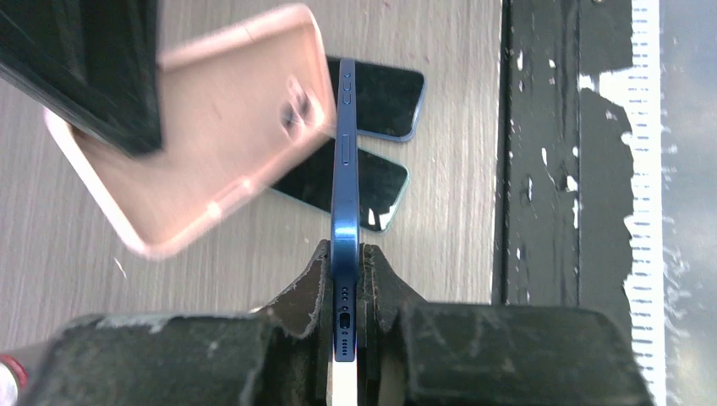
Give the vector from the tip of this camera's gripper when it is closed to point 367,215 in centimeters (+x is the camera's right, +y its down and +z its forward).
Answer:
(1.2, -0.8, 19.4)

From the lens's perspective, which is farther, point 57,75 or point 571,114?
point 571,114

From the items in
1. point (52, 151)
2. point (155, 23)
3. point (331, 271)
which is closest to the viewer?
point (331, 271)

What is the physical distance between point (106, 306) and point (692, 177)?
571 millimetres

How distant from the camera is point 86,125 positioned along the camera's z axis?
121mm

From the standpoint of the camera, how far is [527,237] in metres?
0.329

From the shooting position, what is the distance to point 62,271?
1.280 feet

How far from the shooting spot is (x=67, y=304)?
0.385m

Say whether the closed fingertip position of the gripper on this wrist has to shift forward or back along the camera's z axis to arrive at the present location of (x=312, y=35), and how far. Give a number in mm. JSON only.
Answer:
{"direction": "forward", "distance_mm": 63}

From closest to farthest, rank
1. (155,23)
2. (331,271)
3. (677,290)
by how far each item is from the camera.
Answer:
(331,271)
(155,23)
(677,290)

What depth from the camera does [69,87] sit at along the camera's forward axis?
112 millimetres

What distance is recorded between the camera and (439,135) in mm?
349

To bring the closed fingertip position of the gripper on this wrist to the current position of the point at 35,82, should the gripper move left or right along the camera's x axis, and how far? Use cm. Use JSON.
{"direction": "left", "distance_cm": 9.0}

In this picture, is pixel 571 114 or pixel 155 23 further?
pixel 571 114

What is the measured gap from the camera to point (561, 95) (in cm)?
33.6

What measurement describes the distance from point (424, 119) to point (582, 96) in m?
0.143

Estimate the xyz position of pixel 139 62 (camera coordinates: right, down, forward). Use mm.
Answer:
(-77, -50, 127)

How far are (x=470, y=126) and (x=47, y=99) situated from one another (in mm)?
313

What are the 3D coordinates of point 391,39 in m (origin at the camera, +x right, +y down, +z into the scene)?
(0.033, -0.165, 0.366)

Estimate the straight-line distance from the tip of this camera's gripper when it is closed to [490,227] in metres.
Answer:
0.223

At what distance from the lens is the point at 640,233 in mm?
313

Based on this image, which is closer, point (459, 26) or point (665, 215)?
point (665, 215)

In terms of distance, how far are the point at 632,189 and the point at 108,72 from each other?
38.1cm

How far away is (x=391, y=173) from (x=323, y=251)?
226mm

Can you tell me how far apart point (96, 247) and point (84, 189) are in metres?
0.067

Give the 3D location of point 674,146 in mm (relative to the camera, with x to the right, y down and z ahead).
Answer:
(277, -50, 317)

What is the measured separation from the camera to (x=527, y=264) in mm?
326
